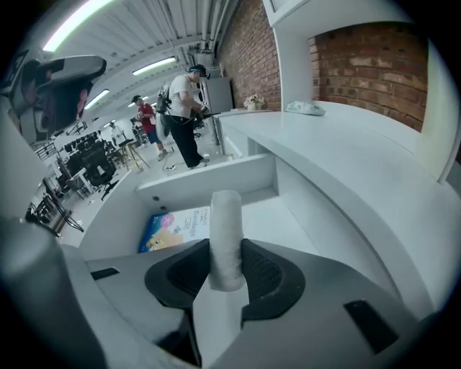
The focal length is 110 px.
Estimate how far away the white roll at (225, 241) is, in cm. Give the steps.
Real span ~ 3.1 cm
Edge pixels: (209, 241), (241, 241)
Apparent span = 241 - 209 = 32 px
Distance = focal length * real span / apparent span = 110 * 3.1 / 32 = 10.7 cm
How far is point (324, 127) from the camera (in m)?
0.186
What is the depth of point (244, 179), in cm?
21.2
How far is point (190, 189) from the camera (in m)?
0.199
